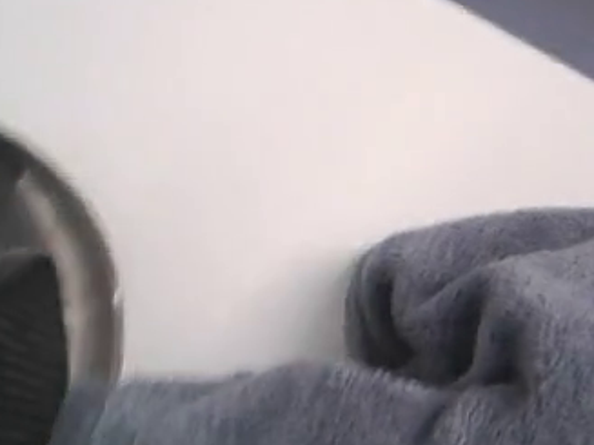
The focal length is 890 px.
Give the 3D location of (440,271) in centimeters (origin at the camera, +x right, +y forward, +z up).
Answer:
(5.3, 33.0, -1.8)

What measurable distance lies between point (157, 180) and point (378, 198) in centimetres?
10.1

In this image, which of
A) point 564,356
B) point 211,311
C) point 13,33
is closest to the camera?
point 564,356

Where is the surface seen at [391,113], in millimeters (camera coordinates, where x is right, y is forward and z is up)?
(47, 445, 54)

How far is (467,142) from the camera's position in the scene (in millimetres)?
439

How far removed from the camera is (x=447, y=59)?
0.467 metres

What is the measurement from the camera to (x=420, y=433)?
26.7 centimetres

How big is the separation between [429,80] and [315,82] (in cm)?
6.0

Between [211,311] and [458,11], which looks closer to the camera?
[211,311]

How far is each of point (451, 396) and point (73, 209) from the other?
0.618ft

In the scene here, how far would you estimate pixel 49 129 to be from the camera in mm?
424

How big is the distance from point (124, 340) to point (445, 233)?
0.444 feet

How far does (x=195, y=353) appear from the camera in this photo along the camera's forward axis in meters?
0.376

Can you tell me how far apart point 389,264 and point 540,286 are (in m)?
0.071

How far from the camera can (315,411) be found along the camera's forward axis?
0.277 meters

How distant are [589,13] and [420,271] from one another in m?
0.714

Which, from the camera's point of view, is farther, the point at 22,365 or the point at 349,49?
the point at 349,49

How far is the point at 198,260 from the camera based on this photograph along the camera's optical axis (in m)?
0.396

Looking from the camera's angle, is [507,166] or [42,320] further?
[507,166]

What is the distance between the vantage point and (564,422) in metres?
0.256

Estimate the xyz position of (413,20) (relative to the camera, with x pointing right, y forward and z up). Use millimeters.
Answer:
(63, 479, 110)

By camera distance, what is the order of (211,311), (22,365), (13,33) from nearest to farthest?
(22,365), (211,311), (13,33)

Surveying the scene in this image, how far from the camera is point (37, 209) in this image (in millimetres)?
394
